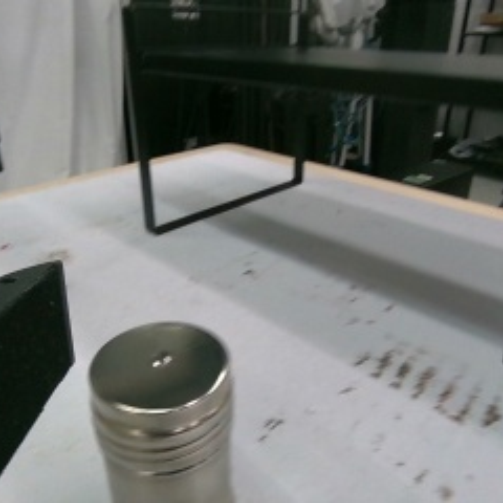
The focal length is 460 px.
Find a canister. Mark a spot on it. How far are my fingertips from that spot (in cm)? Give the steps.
Where the fingertips would meet: at (281, 276), depth ≈ 11.2 cm
Canister: at (160, 411), depth ≈ 11.5 cm
Forward = object depth - fingertip depth = 11.5 - 11.2 = 0.3 cm
Right of the fingertips ≈ -3.0 cm
Down from the fingertips ≈ 3.4 cm
Total distance = √(forward² + right² + down²) = √(0.3² + (-3.0)² + 3.4²) = 4.5 cm
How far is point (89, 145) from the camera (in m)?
1.723
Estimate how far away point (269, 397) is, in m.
0.226
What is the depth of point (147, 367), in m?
0.128
